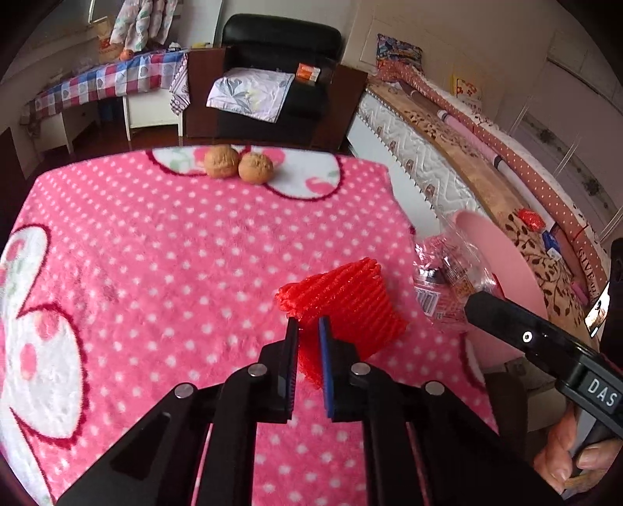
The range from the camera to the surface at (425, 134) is 69 cm.
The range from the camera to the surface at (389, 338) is 15 cm.
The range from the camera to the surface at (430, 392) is 6 cm.
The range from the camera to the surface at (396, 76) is 111 cm.
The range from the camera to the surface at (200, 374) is 13 cm.
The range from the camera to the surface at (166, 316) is 14 cm.
